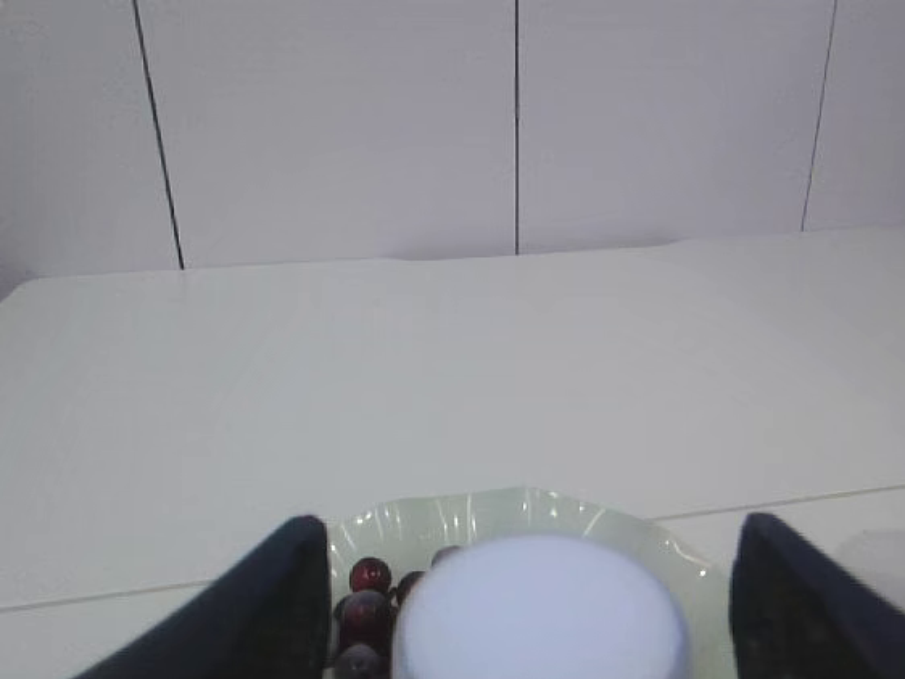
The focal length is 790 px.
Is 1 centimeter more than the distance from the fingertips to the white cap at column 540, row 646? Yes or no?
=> no
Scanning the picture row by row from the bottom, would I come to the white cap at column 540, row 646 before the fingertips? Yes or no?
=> yes
